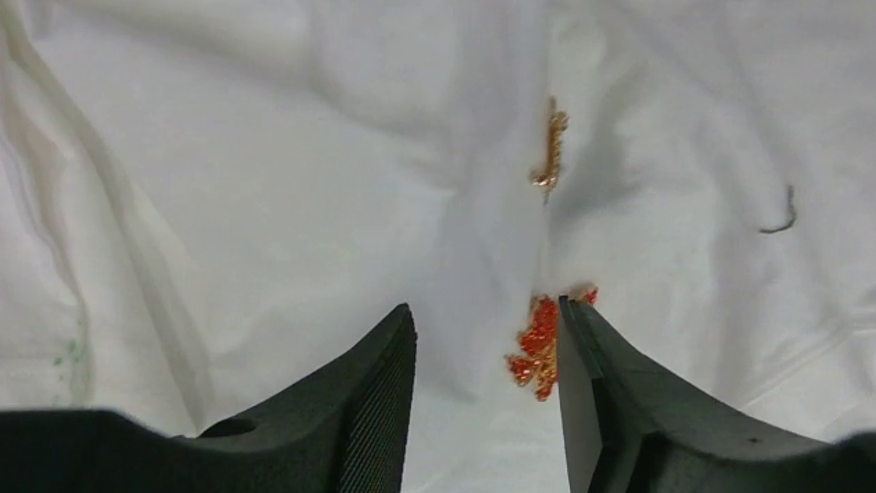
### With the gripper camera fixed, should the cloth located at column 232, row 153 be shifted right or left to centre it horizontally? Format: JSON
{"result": "right"}

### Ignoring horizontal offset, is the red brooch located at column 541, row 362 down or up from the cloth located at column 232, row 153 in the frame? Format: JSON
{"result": "down"}

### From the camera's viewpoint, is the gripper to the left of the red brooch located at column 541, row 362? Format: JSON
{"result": true}

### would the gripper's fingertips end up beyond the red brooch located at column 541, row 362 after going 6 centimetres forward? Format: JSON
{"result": true}

